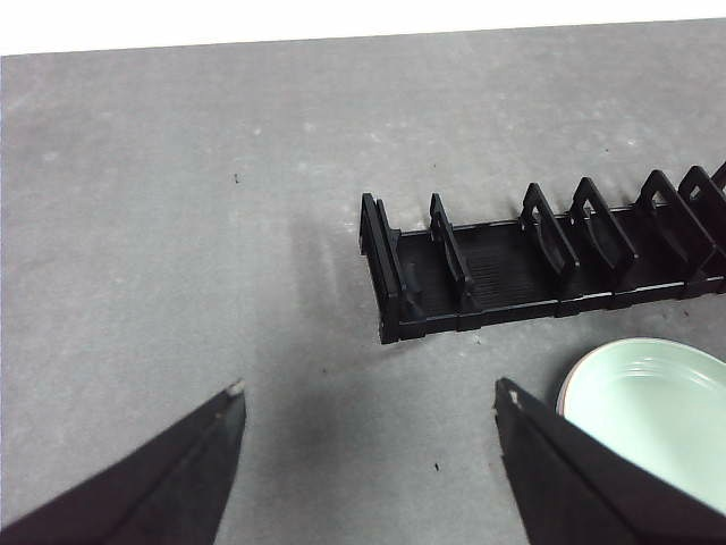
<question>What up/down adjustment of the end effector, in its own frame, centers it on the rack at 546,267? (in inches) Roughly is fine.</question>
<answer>For the arm to point straight at the rack at 546,267, its up/down shift in the gripper's frame is 4 inches down.</answer>
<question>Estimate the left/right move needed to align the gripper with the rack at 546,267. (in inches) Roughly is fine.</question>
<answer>Roughly 7 inches to the right for the rack at 546,267.</answer>
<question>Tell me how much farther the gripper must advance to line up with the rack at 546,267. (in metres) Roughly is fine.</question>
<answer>That'd be 0.37 metres.</answer>
